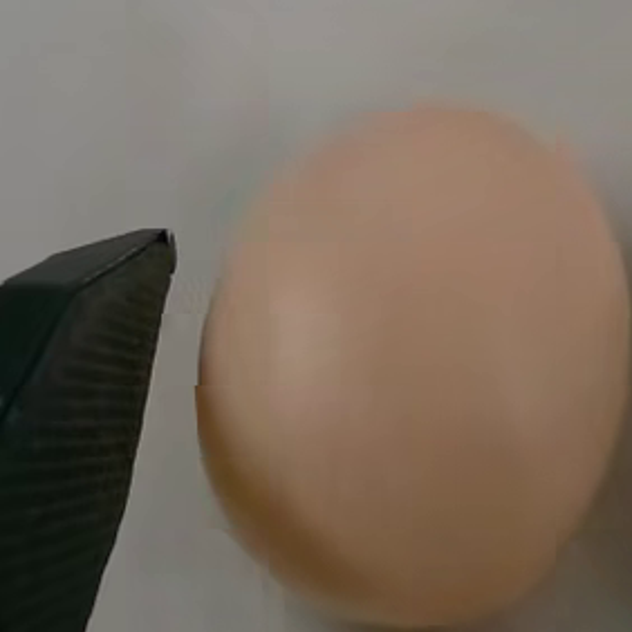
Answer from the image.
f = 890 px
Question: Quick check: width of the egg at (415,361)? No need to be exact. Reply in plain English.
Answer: Around 0.04 m, I'd say.

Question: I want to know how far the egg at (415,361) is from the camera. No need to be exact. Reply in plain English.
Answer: It's 0.08 m away.

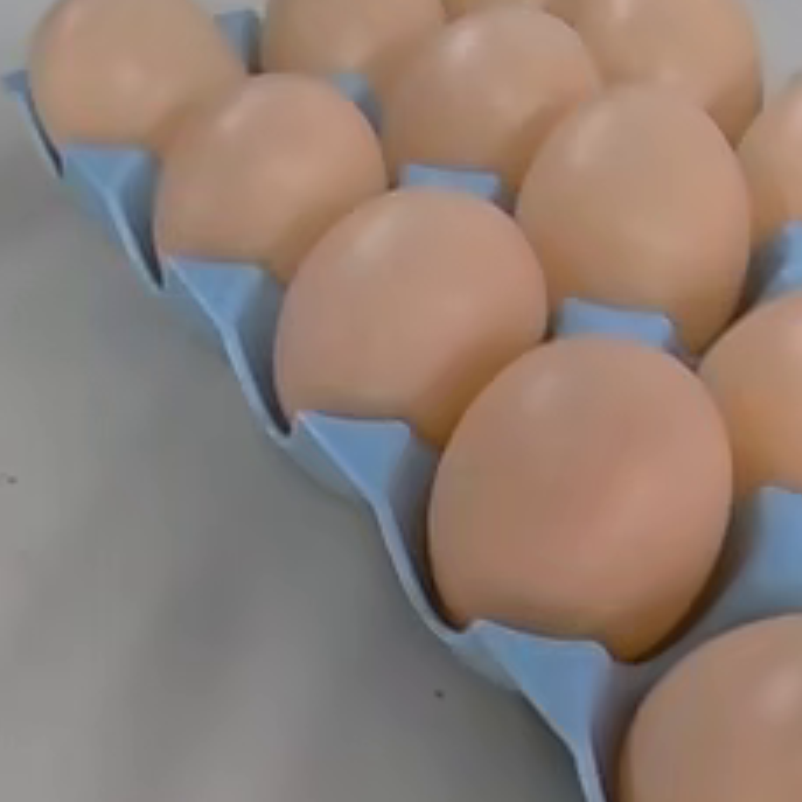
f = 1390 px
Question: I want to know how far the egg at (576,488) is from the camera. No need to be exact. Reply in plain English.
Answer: It's 0.18 m away.

